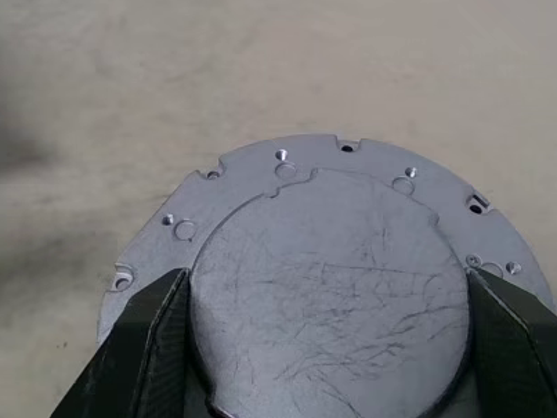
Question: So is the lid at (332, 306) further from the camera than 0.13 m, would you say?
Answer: no

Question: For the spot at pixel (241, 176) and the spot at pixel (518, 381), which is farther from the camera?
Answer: spot at pixel (241, 176)

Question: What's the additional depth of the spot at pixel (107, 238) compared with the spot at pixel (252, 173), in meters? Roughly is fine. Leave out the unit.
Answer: 0.03

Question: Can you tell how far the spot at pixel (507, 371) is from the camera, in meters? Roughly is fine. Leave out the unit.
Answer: 0.08

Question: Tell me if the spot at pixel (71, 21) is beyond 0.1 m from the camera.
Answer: yes

